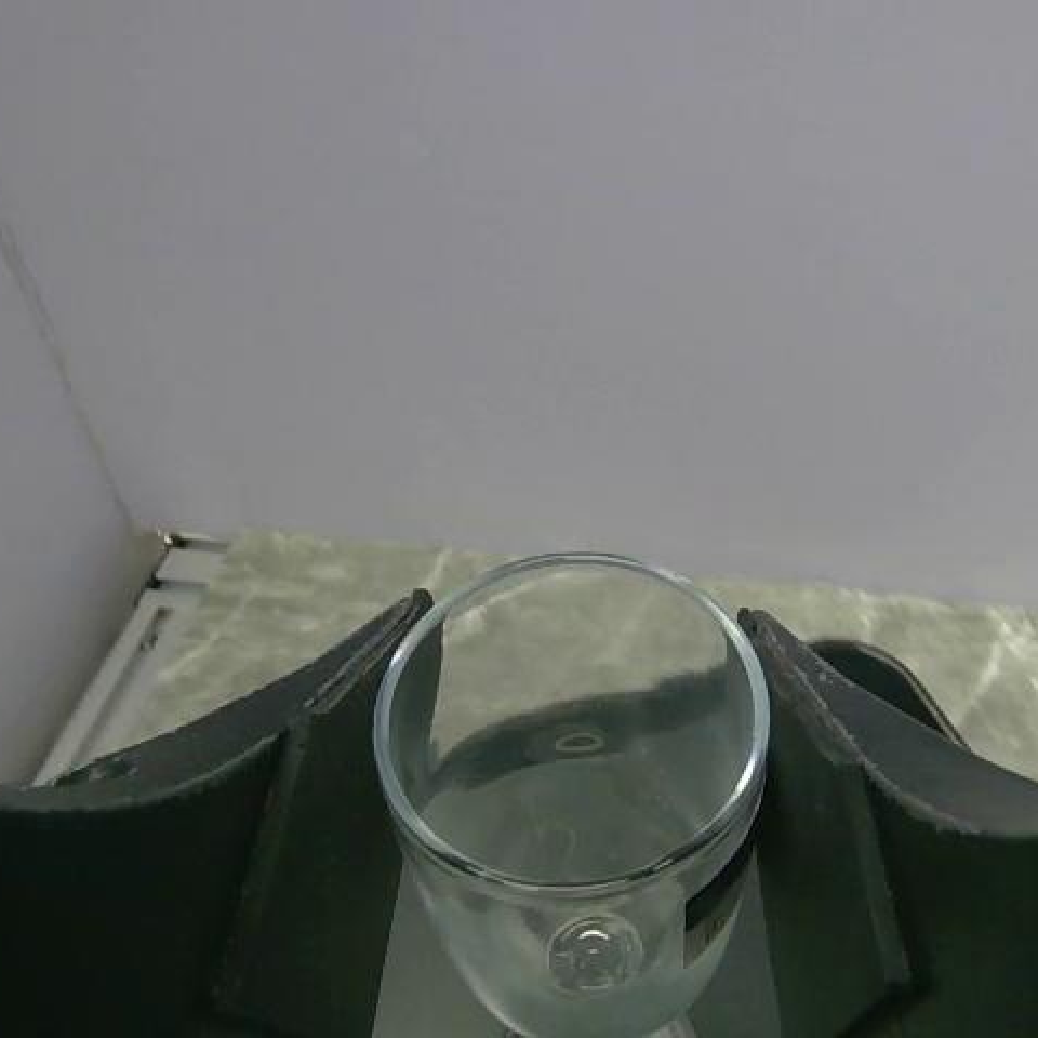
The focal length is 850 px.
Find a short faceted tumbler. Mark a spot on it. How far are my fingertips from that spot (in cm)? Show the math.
Where the fingertips would meet: at (588, 625), depth ≈ 14.9 cm
Short faceted tumbler: at (574, 708), depth ≈ 15.7 cm
Forward = object depth − fingertip depth = 15.7 − 14.9 = 0.8 cm
Right of the fingertips ≈ -0.3 cm
Down from the fingertips ≈ 1.6 cm
Distance = √(forward² + right² + down²) = √(0.8² + (-0.3)² + 1.6²) = 1.8 cm
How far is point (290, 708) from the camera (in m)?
0.095
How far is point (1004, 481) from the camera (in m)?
0.400
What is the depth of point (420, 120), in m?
0.303
